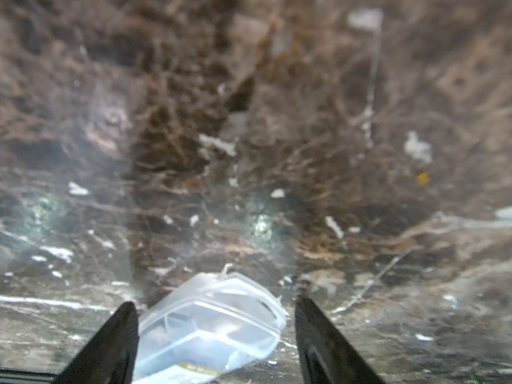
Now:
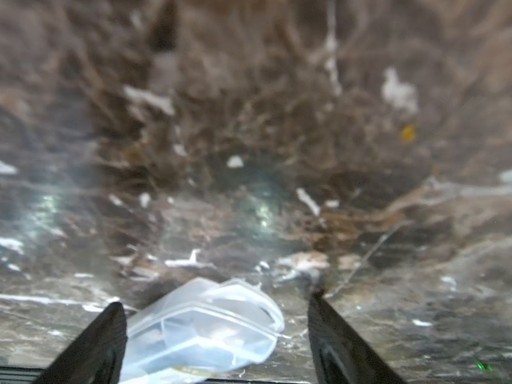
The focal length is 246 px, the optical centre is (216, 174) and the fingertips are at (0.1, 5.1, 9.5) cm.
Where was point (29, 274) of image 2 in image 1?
[69, 280]
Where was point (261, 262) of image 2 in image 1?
[285, 277]
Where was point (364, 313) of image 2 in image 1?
[372, 326]
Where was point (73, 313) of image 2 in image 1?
[99, 318]
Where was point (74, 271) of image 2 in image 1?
[112, 279]
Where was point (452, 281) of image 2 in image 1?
[453, 300]
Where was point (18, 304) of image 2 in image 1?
[48, 308]
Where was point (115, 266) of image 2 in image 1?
[152, 276]
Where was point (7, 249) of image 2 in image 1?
[56, 257]
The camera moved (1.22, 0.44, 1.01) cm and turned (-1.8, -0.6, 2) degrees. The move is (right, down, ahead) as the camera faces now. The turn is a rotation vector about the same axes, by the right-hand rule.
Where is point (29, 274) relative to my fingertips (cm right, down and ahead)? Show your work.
In image 1: (69, 280)
Lens distortion: small
Without the rotation = (69, 280) rotated by (1.8, 0.6, -2) degrees = (78, 275)
Parallax in x = 78 - 29 = 49 px
Pixels from centre = 78 - 216 = -138 px
Depth = (focal length * move right - pixels from centre * move ahead) / parallax = (246 * 1.22 - (-138) * 1.01) / 49 = (300.12 - (-139.38)) / 49 = 439.5 / 49 = 9.0 cm
Right of the camera ≈ -6.9 cm
Down from the camera ≈ 3.4 cm
From the fingertips = (right, down, depth) - fingertips = (-6.9, 3.4, 9.0) - (0.1, 5.1, 9.5) = (-7.0, -1.7, -0.5) cm
Between the fingers? no
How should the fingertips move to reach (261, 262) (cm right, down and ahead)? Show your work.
In image 1: (285, 277)
Lens distortion: small
Without the rotation = (285, 277) rotated by (1.8, 0.6, -2) degrees = (290, 266)
Parallax in x = 290 - 261 = 29 px
Pixels from centre = 290 - 216 = 74 px
Depth = (focal length * move right - pixels from centre * move ahead) / parallax = (246 * 1.22 - 74 * 1.01) / 29 = (300.12 - 74.74) / 29 = 225.38 / 29 = 7.8 cm
Right of the camera ≈ 1.4 cm
Down from the camera ≈ 2.6 cm
From the fingertips = (right, down, depth) - fingertips = (1.4, 2.6, 7.8) - (0.1, 5.1, 9.5) = (1.3, -2.5, -1.7) cm
Between the fingers? no
